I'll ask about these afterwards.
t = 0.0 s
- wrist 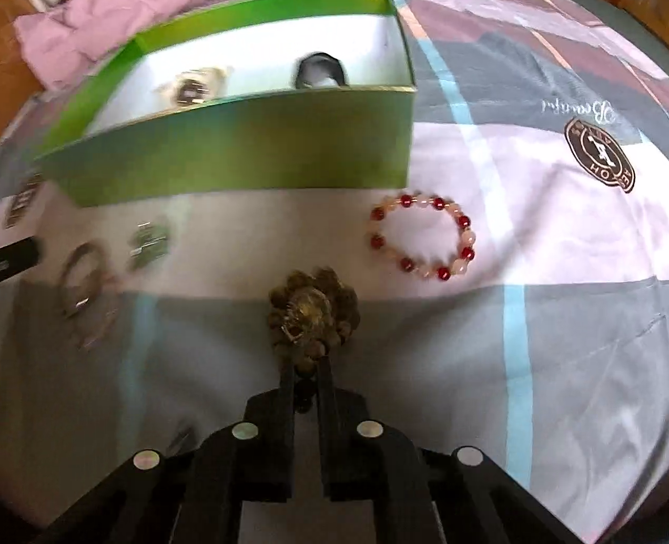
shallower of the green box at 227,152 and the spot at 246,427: spot at 246,427
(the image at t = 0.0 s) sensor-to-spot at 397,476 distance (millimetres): 60
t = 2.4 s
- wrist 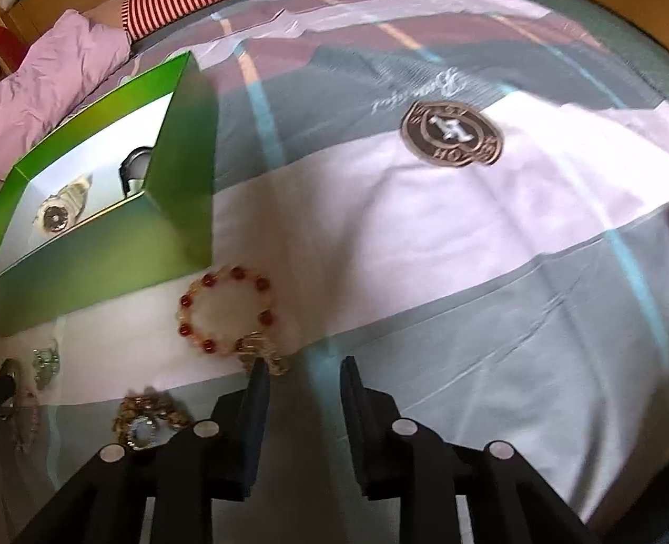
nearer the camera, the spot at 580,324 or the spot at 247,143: spot at 580,324
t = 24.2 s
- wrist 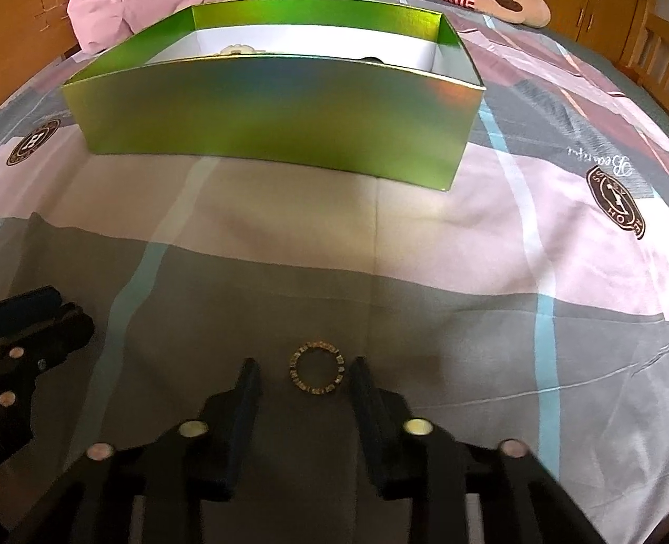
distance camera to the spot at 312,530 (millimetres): 91
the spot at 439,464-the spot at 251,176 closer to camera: spot at 439,464
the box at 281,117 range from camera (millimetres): 164
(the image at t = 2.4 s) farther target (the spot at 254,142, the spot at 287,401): spot at 254,142
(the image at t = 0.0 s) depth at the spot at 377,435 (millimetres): 75
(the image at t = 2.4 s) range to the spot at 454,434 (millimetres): 127
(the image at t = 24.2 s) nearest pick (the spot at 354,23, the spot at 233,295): spot at 233,295
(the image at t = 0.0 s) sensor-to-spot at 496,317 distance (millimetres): 152
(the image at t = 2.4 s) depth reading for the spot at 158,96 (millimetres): 256
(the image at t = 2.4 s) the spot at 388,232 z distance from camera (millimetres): 183
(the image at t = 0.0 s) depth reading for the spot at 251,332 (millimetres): 161
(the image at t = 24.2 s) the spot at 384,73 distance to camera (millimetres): 132
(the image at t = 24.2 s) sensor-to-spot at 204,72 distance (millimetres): 142
